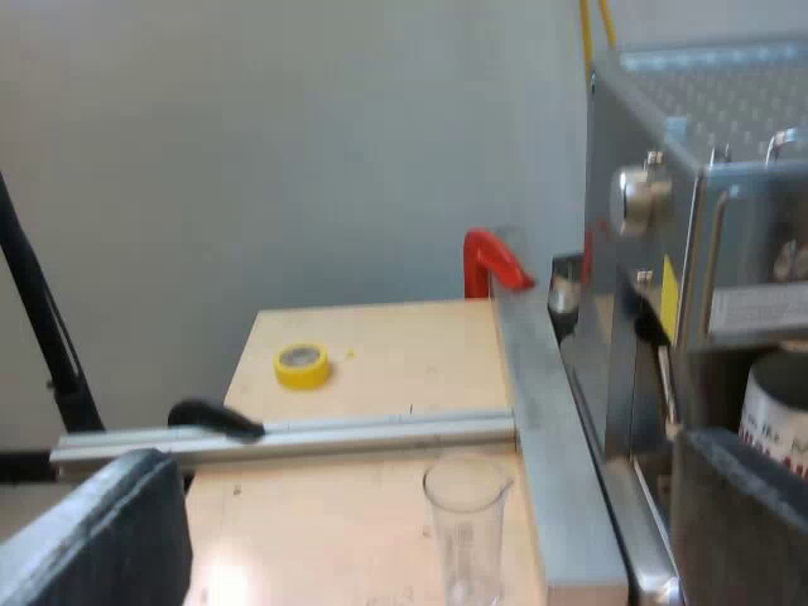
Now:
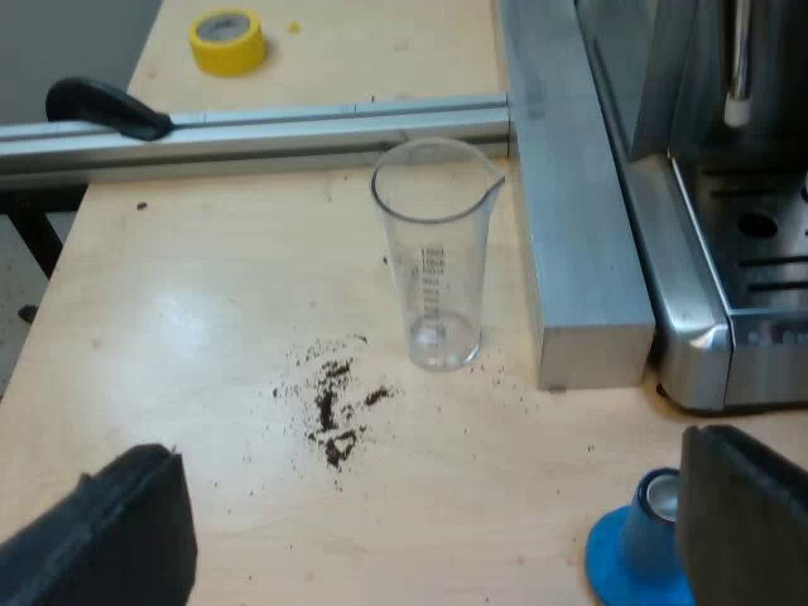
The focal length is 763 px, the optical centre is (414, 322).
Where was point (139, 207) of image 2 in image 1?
[235, 493]
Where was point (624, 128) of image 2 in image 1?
[598, 438]
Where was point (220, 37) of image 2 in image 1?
[297, 363]
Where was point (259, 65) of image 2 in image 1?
[325, 381]
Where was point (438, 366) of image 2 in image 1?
out of view
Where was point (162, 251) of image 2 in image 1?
[252, 528]
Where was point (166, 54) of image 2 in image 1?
[253, 374]
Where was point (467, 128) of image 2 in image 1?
[484, 432]
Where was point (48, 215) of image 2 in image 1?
hidden
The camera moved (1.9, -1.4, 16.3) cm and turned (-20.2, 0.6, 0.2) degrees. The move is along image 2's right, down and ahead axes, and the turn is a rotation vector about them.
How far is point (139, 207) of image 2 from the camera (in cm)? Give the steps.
Same point in image 1: (235, 493)
Lens distortion: small
Corrected for the turn = (235, 493) rotated by (20.2, -0.6, -0.2) degrees = (229, 221)
Parallax in x = 229 − 139 = 90 px
Pixels from centre = 229 − 414 = -185 px
Depth = (focal length × move right − pixels from centre × move ahead) ÷ parallax = (763 × 1.9 − (-185) × 16.3) ÷ 90 = (1449.7 − (-3015.5)) ÷ 90 = 4465.2 ÷ 90 = 49.6 cm
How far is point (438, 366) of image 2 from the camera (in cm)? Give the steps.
Same point in image 1: out of view, so can't triangulate
Depth ≈ 40.1 cm
